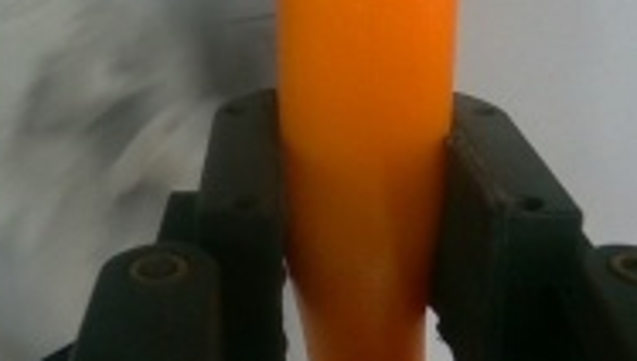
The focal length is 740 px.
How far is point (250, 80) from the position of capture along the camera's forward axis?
157 mm

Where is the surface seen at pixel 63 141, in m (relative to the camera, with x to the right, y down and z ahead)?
(-0.053, -0.008, 0.151)

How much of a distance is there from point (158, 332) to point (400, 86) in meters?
0.04

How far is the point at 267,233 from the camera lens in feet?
0.25

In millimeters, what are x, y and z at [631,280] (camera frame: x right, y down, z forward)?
(30, 9, 73)

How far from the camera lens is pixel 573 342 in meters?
0.08

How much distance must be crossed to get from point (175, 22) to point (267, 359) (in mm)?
93

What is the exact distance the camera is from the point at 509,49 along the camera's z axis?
165 millimetres

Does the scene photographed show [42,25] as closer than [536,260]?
No

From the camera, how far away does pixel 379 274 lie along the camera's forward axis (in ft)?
0.31

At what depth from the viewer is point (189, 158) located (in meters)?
0.16

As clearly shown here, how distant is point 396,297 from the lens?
0.311 ft

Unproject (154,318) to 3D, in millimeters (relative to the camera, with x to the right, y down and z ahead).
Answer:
(-14, 12, 66)

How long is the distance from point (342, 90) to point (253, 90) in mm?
73

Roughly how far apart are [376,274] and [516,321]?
2.0 cm

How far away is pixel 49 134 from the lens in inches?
5.91

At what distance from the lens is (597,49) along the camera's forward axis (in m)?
0.17

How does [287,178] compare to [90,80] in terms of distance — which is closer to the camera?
[287,178]

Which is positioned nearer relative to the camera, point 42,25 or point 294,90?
point 294,90

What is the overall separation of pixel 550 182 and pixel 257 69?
0.09m
